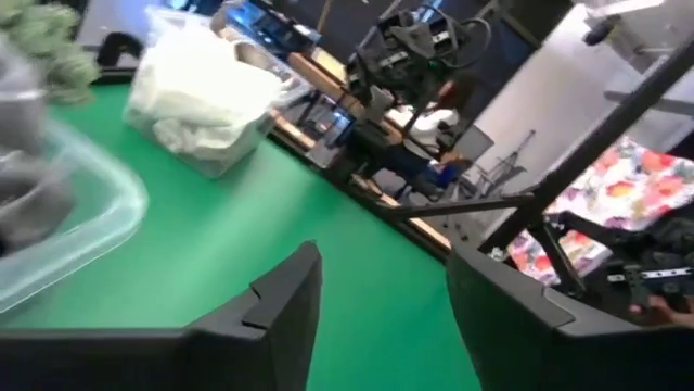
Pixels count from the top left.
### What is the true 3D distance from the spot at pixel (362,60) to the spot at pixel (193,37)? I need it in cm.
24.2

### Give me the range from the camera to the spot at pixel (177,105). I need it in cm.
41.7

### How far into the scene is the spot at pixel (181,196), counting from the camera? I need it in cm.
41.0

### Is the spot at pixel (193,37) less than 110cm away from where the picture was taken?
Yes

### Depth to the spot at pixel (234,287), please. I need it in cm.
35.0

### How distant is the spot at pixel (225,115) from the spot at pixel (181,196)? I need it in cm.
10.8

